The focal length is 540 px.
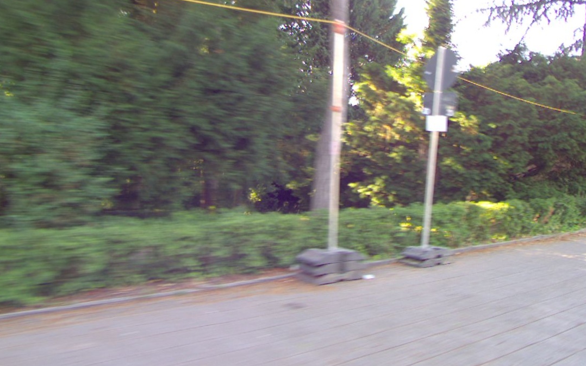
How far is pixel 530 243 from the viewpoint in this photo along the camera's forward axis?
32.0ft

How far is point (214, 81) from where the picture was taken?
7405 millimetres

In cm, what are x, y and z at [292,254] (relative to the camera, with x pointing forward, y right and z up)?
(674, 0, -85)

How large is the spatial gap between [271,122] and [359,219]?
11.2ft

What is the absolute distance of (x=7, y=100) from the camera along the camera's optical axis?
5.48m

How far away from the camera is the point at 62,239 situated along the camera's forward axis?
488 cm

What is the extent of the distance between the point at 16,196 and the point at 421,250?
5107mm

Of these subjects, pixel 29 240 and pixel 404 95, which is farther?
pixel 404 95

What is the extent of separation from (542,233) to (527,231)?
13.2 inches

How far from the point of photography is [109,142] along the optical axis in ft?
22.3

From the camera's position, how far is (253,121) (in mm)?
8919

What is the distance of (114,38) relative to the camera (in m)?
6.23

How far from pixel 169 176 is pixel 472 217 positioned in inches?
212

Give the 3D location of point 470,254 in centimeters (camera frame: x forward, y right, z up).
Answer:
(844, 275, -107)

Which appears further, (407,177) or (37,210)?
(407,177)

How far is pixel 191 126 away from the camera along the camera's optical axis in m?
7.37

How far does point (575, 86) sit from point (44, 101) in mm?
10961

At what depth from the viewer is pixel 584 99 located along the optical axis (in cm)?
1157

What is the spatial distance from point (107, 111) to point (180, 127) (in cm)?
93

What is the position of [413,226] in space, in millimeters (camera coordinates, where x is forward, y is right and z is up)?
(8665, 1930, -661)

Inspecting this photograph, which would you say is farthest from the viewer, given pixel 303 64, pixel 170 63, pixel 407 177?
pixel 407 177

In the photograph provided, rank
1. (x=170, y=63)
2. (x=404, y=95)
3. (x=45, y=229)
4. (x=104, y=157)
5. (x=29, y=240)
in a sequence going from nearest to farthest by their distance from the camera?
(x=29, y=240) < (x=45, y=229) < (x=104, y=157) < (x=170, y=63) < (x=404, y=95)

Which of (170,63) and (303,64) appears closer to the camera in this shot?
(170,63)
